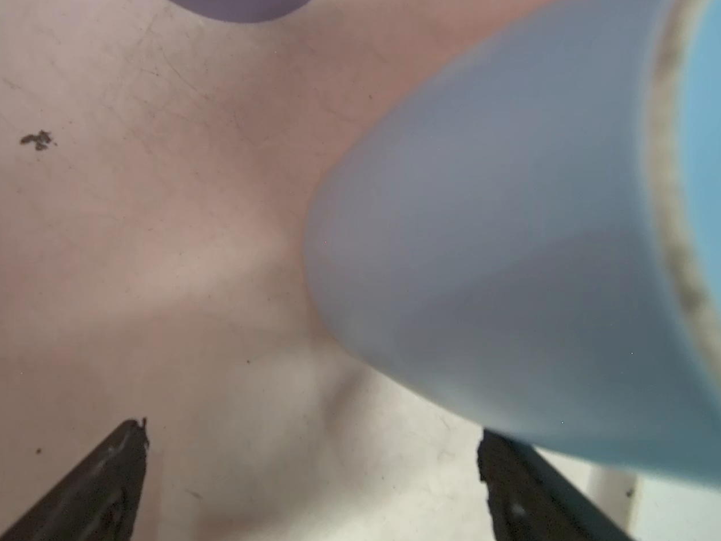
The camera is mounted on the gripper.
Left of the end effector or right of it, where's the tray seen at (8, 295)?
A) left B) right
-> A
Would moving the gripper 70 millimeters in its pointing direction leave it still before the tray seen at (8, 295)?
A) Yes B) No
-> B
